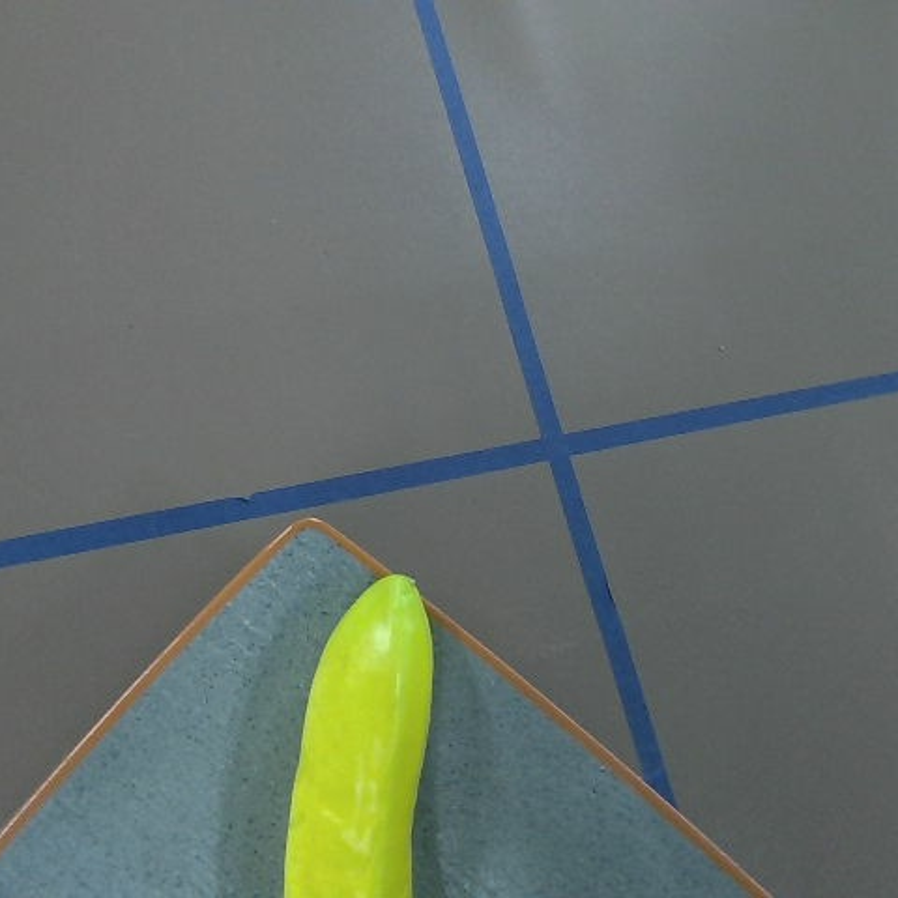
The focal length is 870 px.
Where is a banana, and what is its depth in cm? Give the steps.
Position in the image: (363, 738)
Endpoints: (303, 732), (422, 744)
Apparent span = √((422 - 303)² + (744 - 732)²) = 120 px
Real span ≈ 3.6 cm
Depth = focal length · real span / apparent span = 870 · 3.6 / 120 = 26.1 cm
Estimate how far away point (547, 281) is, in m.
0.40
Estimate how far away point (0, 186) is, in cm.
36.0
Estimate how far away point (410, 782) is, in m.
0.26
